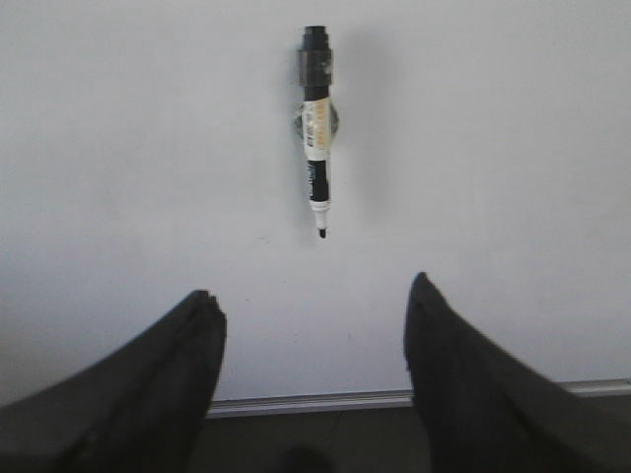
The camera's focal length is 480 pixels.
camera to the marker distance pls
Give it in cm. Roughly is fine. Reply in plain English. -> Depth: 28 cm.
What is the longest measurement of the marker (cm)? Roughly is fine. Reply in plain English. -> My estimate is 12 cm.
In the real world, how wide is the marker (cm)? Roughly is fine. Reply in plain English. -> Around 2 cm across.
